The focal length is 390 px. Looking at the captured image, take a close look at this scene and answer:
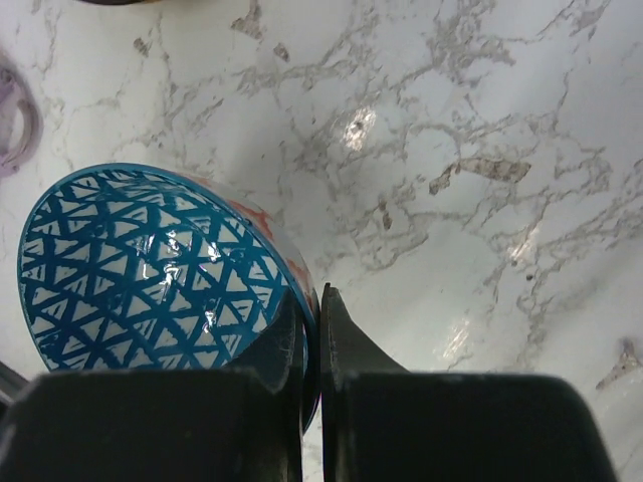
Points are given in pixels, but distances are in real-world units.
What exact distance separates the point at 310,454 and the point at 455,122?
133 millimetres

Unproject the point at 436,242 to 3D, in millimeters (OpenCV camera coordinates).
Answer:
(52, 0, 176)

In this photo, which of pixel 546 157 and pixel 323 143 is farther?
pixel 323 143

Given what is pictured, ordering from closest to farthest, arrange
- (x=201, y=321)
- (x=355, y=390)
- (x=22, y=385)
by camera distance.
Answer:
(x=355, y=390) < (x=201, y=321) < (x=22, y=385)

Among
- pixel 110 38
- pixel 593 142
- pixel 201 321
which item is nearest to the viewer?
pixel 593 142

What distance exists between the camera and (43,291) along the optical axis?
0.478 feet

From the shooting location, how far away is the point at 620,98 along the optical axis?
140mm

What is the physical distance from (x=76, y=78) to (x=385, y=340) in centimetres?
22.2

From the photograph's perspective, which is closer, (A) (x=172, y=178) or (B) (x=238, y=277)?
(A) (x=172, y=178)

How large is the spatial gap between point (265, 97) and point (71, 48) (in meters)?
0.12

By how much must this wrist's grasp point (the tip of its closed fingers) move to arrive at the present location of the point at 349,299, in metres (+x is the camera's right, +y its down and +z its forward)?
(0.017, 0.008, 0.049)

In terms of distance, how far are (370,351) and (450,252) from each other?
0.337 feet

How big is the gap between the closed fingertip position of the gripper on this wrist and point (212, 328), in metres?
0.06

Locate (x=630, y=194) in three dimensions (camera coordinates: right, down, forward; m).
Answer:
(0.118, -0.018, 0.147)

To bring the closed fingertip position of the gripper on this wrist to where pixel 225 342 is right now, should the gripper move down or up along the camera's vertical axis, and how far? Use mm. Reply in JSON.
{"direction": "down", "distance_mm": 25}

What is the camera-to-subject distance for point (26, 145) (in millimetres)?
243

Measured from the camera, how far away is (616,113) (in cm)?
14.2

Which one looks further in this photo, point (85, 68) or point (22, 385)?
point (22, 385)

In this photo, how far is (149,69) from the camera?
0.20 metres

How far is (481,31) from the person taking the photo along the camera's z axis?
14.9 cm

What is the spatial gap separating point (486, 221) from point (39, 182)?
267 mm

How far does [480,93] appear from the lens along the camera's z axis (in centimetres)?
15.5

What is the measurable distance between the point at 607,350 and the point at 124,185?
202 millimetres

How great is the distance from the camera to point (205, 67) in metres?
0.19

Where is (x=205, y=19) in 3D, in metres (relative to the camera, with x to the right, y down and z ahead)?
(-0.054, -0.105, 0.184)

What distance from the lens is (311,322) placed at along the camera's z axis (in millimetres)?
108

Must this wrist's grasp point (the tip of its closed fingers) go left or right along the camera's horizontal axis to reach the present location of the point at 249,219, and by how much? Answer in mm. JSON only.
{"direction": "left", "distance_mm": 18}
